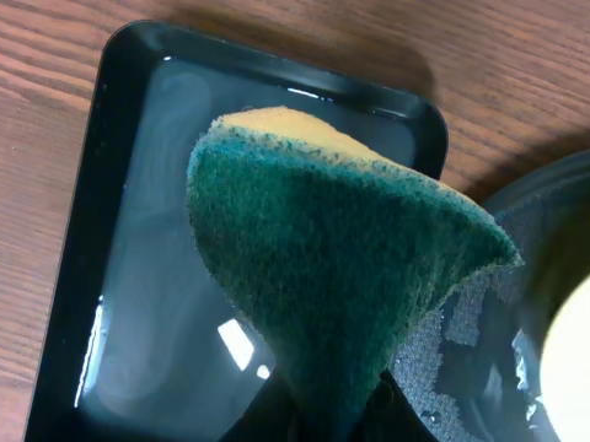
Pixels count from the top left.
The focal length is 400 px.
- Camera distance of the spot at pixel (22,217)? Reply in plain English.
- From where the picture was taken, the spot at pixel (22,217) is about 26.7 cm away.
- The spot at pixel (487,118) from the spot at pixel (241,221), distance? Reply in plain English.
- The distance from the spot at pixel (487,118) to the spot at pixel (241,221) is 22.9 cm.
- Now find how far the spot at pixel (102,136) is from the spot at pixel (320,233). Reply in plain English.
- distance from the spot at pixel (320,233) to the spot at pixel (102,136) is roughly 20.5 cm
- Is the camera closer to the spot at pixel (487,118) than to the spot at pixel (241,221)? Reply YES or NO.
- NO.
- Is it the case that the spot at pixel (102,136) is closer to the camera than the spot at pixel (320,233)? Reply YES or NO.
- NO.
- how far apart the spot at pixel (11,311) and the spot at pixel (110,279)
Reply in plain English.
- The spot at pixel (11,311) and the spot at pixel (110,279) sit about 7.0 cm from each other.
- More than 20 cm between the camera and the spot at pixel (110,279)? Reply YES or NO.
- YES.
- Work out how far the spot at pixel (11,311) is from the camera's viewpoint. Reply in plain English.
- Seen from the camera, the spot at pixel (11,311) lies at a depth of 27.4 cm.
